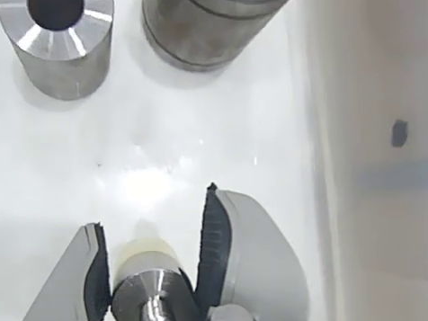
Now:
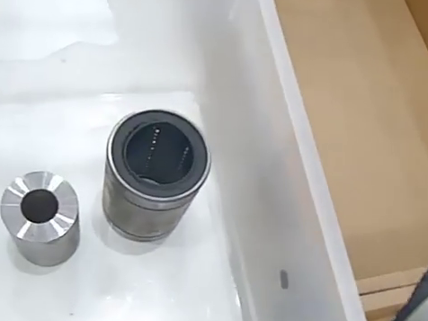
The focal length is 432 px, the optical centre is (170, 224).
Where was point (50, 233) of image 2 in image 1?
[70, 48]
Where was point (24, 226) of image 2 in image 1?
[32, 32]
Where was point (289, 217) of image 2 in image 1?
out of view
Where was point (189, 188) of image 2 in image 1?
out of view
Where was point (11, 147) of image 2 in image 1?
out of view
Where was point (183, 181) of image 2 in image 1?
out of view
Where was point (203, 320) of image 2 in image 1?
[266, 180]
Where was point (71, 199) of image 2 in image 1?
out of view
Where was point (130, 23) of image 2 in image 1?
out of view
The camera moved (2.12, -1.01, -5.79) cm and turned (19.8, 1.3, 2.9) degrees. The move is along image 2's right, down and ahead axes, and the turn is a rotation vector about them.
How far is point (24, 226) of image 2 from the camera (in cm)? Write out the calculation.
In image 1: (32, 32)
Lens distortion: small
Corrected for the turn = (32, 32) rotated by (-19.8, -1.3, -2.9) degrees = (28, 198)
Disparity in y = 198 - 226 = -28 px
Pixels from centre = 198 - 224 = -26 px
Depth = (focal length * move down - pixels from centre * move ahead) / disparity = (432 * (-1.01) - (-26) * (-5.79)) / (-28) = (-436.32 - 150.54) / (-28) = -586.86 / (-28) = 21.0 cm
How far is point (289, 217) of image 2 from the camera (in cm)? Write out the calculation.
In image 1: out of view, so can't triangulate
Depth ~ 20.4 cm
